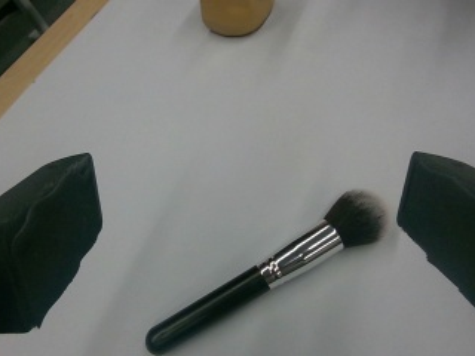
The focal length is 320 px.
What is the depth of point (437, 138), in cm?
22.8
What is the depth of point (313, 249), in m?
0.191
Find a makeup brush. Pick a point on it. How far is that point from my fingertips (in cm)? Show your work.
Where the fingertips would meet: pixel (255, 183), depth ≈ 11.2 cm
Makeup brush: pixel (351, 227), depth ≈ 19.0 cm
Ahead = object depth − fingertip depth = 19.0 − 11.2 = 7.8 cm
Right of the fingertips ≈ 6.3 cm
Down from the fingertips ≈ 2.7 cm
Straight-line distance = √(ahead² + right² + down²) = √(7.8² + 6.3² + 2.7²) = 10.4 cm
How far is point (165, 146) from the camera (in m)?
0.279
